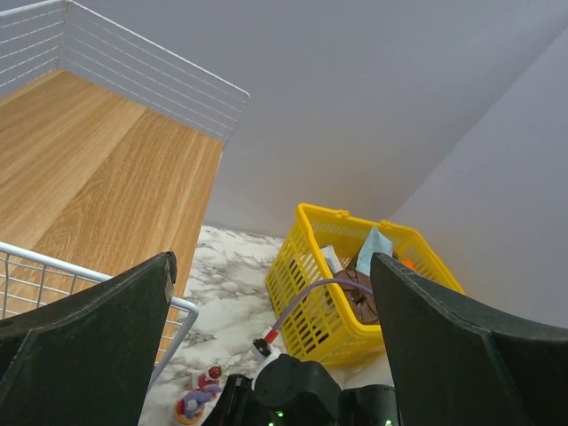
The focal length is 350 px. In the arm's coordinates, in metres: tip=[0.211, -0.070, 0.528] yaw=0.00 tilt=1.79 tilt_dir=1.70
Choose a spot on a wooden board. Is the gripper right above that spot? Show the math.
Wooden board: pixel (107, 179)
Where the gripper would land: (188, 372)
Gap right in the picture ≈ -0.101 m
Gap up in the picture ≈ 0.135 m
Picture right, in the arm's axes = (cos(yaw), sin(yaw)) = (cos(0.00), sin(0.00)) = (1.000, 0.000)
Picture up, in the arm's axes = (-sin(yaw), cos(yaw)) = (0.000, 1.000)
Move = gap right × picture right + gap up × picture up = -0.101 × (1.000, 0.000) + 0.135 × (0.000, 1.000) = (-0.101, 0.135) m
Goal = tip + move = (0.211, -0.070) + (-0.101, 0.135) = (0.110, 0.065) m
Distance to move = √((-0.101)² + 0.135²) = 0.169 m
Lined up (within 0.02 m)? 0.169 ≥ 0.02, so no
